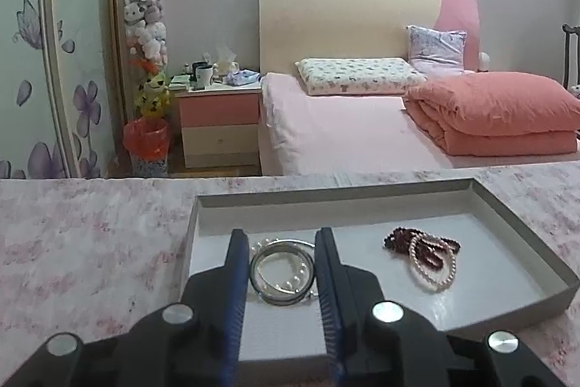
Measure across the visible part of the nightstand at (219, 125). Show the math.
Physical span ≈ 46.6 cm
Endpoints: (217, 83), (221, 166)
Span in the image = √((221 − 217)² + (166 − 83)²) = 83 px
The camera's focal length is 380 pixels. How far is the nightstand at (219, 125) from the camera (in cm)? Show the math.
Depth = focal length × physical span ÷ span in the image = 380 × 46.6 ÷ 83 = 213.3 cm
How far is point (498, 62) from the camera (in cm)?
248.6
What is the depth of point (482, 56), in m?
2.330
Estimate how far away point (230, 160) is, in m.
2.156
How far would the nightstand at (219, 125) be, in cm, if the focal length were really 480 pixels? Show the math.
Depth = focal length × physical span ÷ span in the image = 480 × 46.6 ÷ 83 = 269.5 cm
